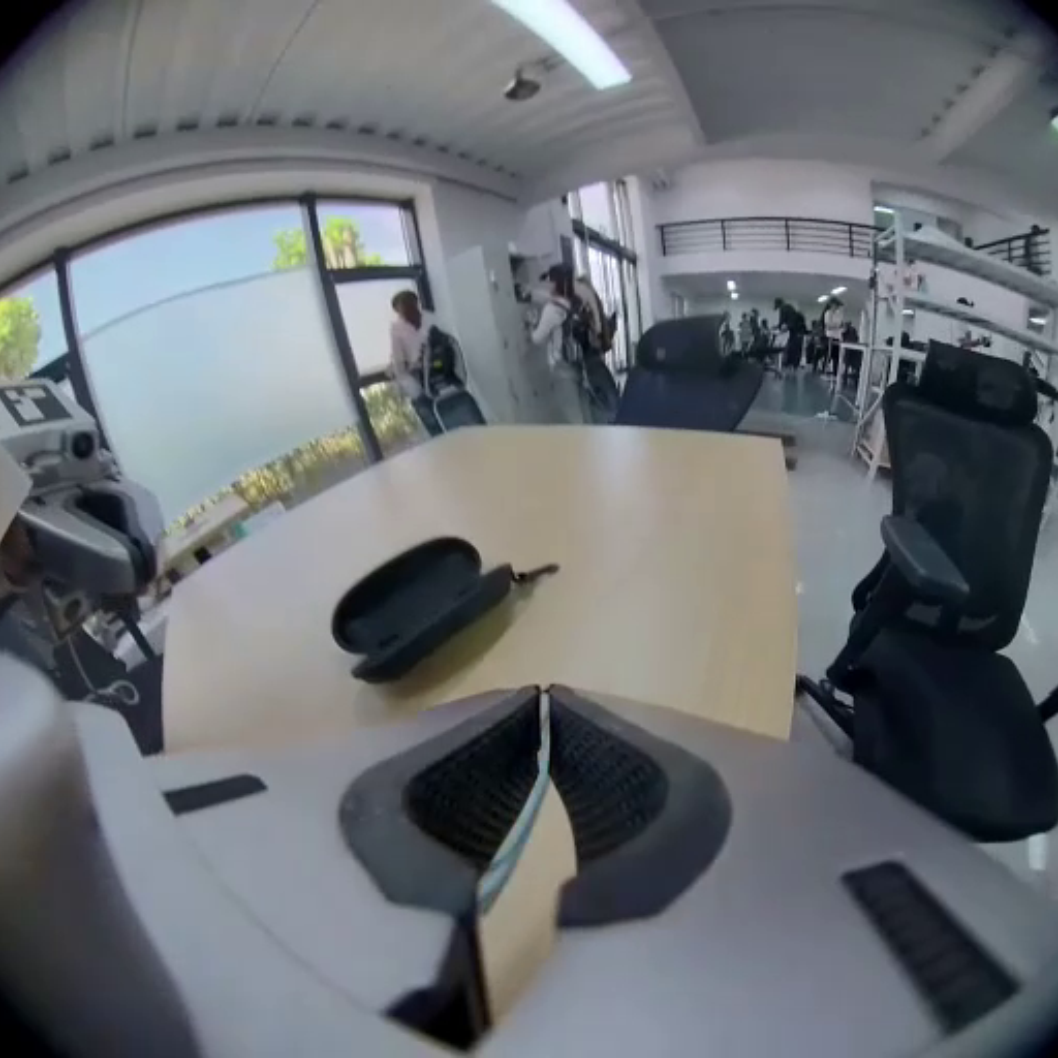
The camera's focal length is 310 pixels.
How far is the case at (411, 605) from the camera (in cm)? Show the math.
Physical size ≈ 16.1 cm
Edges: (348, 652), (478, 556)
Apparent size = √((478 - 348)² + (652 - 556)²) = 162 px
Depth = focal length · physical size / apparent size = 310 · 16.1 / 162 = 30.8 cm
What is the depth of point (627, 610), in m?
0.272
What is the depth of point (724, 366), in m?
0.664
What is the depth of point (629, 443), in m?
0.642
